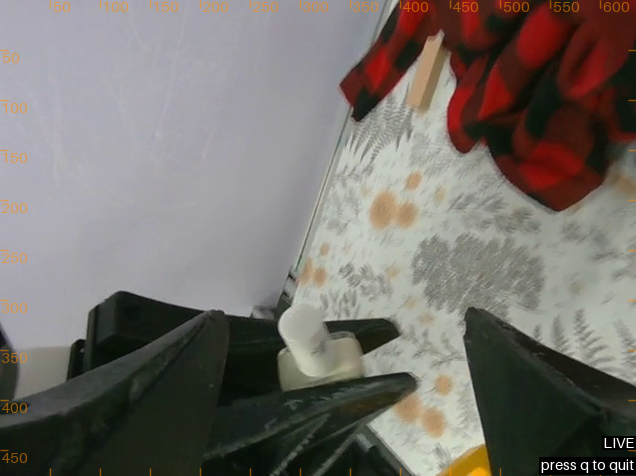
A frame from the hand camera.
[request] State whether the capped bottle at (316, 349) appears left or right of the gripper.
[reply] To center on the capped bottle at (316, 349), the arm must translate left.
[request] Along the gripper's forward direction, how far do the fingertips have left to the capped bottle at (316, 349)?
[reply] Looking down the gripper's axis, the fingertips are behind the capped bottle at (316, 349) by 0.006 m.
